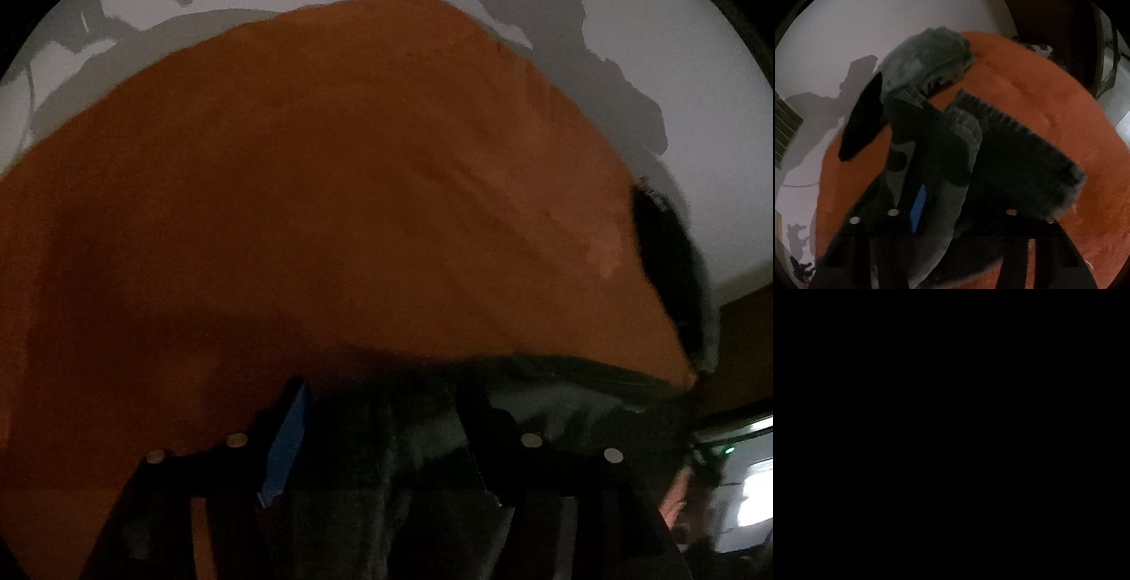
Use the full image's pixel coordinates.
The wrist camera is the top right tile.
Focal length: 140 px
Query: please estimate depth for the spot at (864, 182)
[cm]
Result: 28.8 cm.
